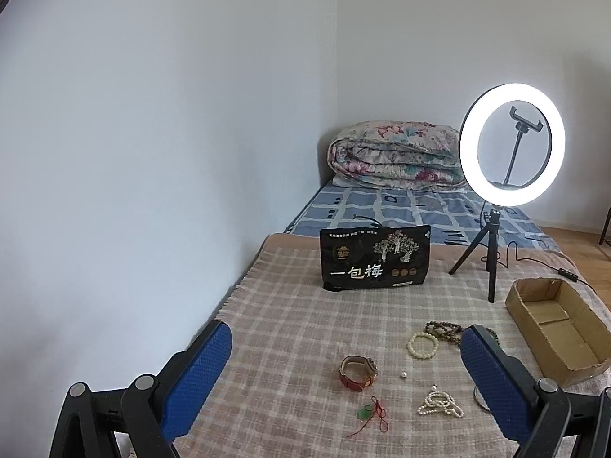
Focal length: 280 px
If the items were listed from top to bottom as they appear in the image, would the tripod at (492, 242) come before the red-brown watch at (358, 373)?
yes
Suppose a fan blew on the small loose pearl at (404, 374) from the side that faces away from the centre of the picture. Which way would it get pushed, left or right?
left
